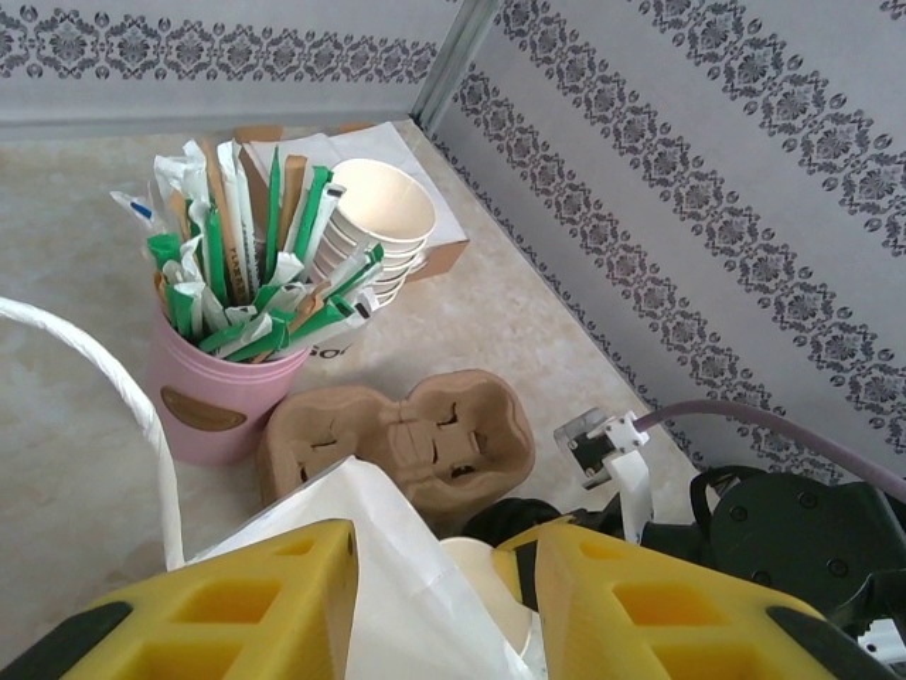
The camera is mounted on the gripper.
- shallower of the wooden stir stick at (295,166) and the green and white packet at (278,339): The green and white packet
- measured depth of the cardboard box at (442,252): 657 mm
